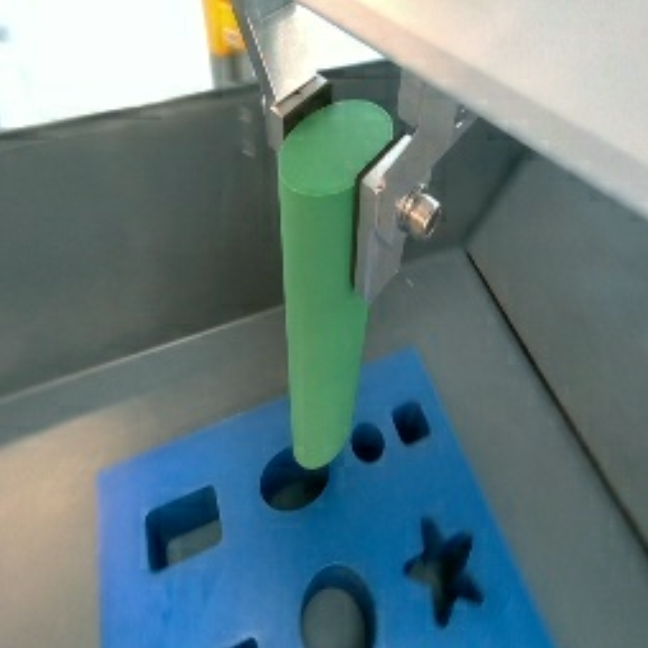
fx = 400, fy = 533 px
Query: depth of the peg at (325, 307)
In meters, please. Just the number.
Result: 0.13
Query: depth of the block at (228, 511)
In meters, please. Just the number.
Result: 0.24
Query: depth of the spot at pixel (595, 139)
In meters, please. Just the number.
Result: 0.07
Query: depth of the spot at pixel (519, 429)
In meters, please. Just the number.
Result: 0.33
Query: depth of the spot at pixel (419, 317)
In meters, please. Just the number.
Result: 0.38
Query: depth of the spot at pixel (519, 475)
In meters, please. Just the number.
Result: 0.31
